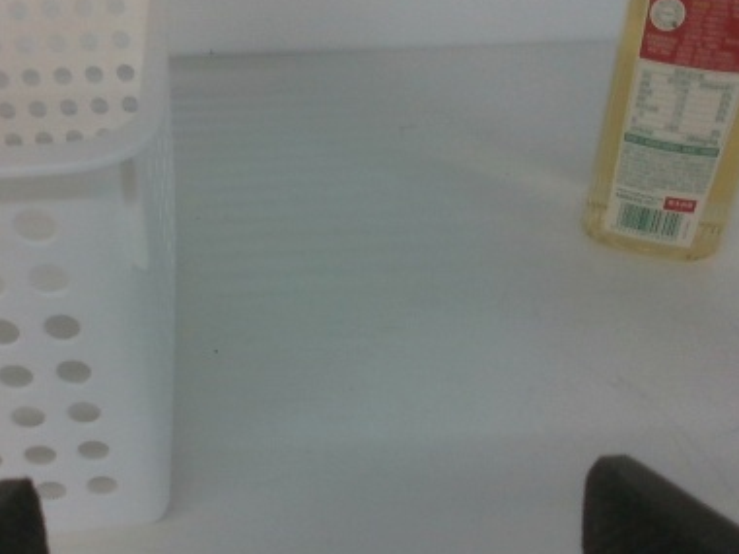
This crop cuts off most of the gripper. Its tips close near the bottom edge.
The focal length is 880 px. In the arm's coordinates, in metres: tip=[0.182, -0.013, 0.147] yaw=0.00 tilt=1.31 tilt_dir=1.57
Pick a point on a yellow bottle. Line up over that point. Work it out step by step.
Yellow bottle: pixel (685, 111)
Going straight down, the gripper lands: below the image
Gap right in the image: about 0.153 m
Gap up in the image: about 0.251 m
Image right, in the arm's axes = (cos(yaw), sin(yaw)) = (cos(0.00), sin(0.00)) = (1.000, 0.000)
Image up, in the arm's axes = (-sin(yaw), cos(yaw)) = (0.000, 1.000)
Move = gap right * image right + gap up * image up = 0.153 * (1.000, 0.000) + 0.251 * (0.000, 1.000) = (0.153, 0.251) m
New position = tip + move = (0.182, -0.013) + (0.153, 0.251) = (0.335, 0.238) m
Length of the move = sqrt(0.153^2 + 0.251^2) = 0.294 m
Lined up to begin with (within 0.02 m)? 0.294 >= 0.02, so no
